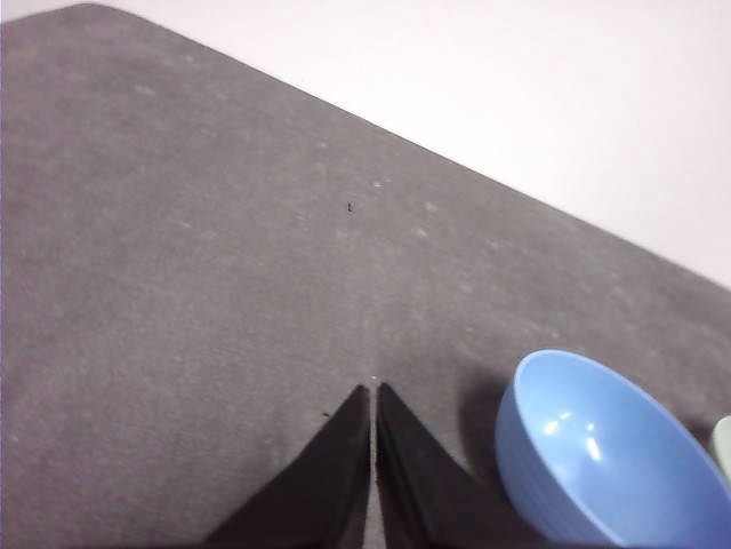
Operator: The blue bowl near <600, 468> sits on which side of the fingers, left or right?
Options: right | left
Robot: right
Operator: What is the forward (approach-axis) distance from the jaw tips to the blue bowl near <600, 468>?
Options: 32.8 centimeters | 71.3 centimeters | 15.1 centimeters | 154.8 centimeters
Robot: 15.1 centimeters
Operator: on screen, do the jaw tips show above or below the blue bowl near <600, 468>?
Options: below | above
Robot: above
